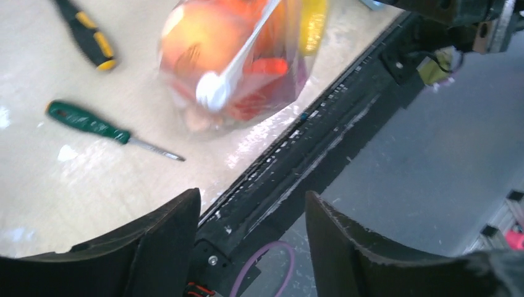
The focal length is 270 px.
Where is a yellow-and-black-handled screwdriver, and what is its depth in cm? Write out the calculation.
Pixel: (91, 40)
Endpoints: (75, 40), (95, 24)
Span in the image = sqrt((95 - 75)**2 + (40 - 24)**2) = 26 px
True span ~ 2.7 cm
Depth = focal length * true span / span in the image = 270 * 2.7 / 26 = 28.0 cm
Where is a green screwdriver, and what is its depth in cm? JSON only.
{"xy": [66, 112], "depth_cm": 29.3}
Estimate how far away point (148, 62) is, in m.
0.34
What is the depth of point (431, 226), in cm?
55.5
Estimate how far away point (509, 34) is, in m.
0.11
